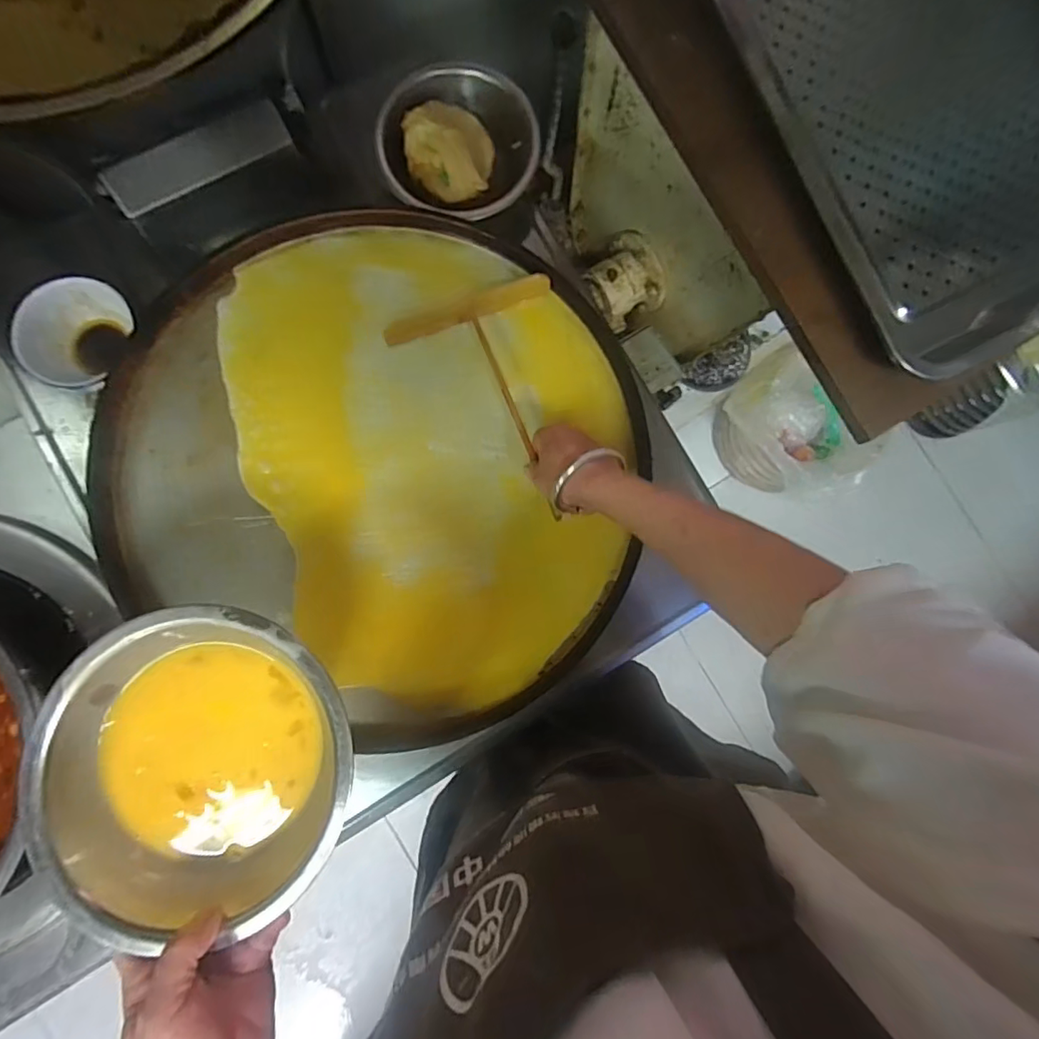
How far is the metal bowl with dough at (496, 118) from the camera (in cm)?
57.3
